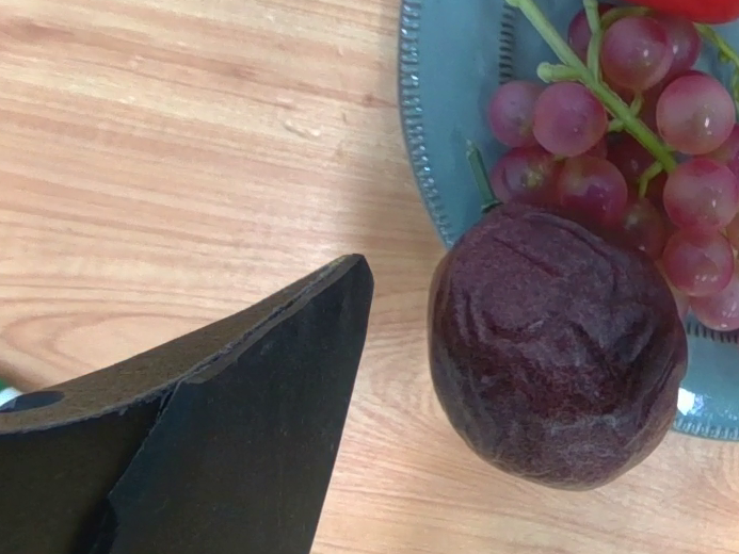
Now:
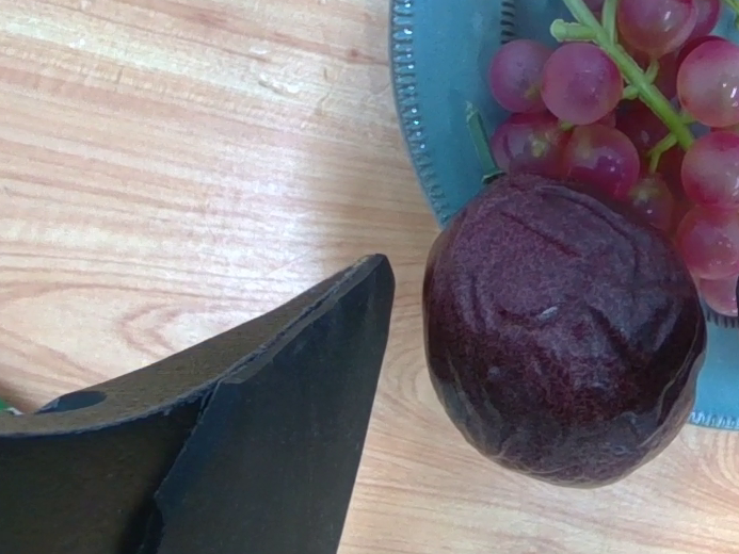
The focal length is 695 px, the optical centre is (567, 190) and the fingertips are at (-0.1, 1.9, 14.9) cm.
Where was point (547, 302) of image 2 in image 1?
[533, 318]
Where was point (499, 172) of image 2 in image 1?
[496, 202]
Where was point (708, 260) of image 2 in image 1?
[693, 278]
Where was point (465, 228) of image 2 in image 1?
[461, 253]
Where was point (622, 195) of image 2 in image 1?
[612, 220]
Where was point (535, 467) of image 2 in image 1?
[528, 469]
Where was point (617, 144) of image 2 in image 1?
[606, 173]
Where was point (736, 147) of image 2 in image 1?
[711, 172]
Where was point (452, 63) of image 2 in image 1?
[455, 105]
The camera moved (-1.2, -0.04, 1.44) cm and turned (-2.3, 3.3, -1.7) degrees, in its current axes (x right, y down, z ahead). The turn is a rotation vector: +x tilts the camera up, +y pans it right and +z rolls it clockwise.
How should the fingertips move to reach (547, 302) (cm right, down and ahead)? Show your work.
In image 1: (533, 318)
Lens distortion: small
With the camera's turn undone = (533, 318) rotated by (2.3, -3.3, 1.7) degrees = (490, 288)
Shift in x = 490 - 547 = -57 px
Pixels from centre = 490 - 567 = -77 px
Depth = (focal length * move right - pixels from centre * move ahead) / shift = (695 * (-1.2) - (-77) * 1.44) / (-57) = (-834 - (-110.88)) / (-57) = -723.12 / (-57) = 12.7 cm
Right of the camera = (x - centre x) * depth / focal length = (547 - 567) * 12.7 / 695 = -0.4 cm
Down from the camera = (y - centre y) * depth / focal length = (302 - 190) * 12.7 / 695 = 2.0 cm
From the fingertips = (right, down, depth) - fingertips = (-0.4, 2.0, 12.7) - (-0.1, 1.9, 14.9) = (-0.3, 0.1, -2.2) cm
If I closed now, would that point be between the fingertips? maybe
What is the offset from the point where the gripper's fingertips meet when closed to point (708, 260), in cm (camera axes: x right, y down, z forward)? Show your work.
In image 1: (693, 278)
Lens distortion: small
With the camera's turn undone = (693, 278) rotated by (2.3, -3.3, 1.7) degrees = (649, 252)
Shift in x = 649 - 708 = -59 px
Pixels from centre = 649 - 567 = 82 px
Depth = (focal length * move right - pixels from centre * move ahead) / shift = (695 * (-1.2) - 82 * 1.44) / (-59) = (-834 - 118.08) / (-59) = -952.08 / (-59) = 16.1 cm
Right of the camera = (x - centre x) * depth / focal length = (708 - 567) * 16.1 / 695 = 3.3 cm
Down from the camera = (y - centre y) * depth / focal length = (260 - 190) * 16.1 / 695 = 1.6 cm
From the fingertips = (right, down, depth) - fingertips = (3.3, 1.6, 16.1) - (-0.1, 1.9, 14.9) = (3.4, -0.3, 1.2) cm
If I closed now, would that point be between the fingertips? maybe
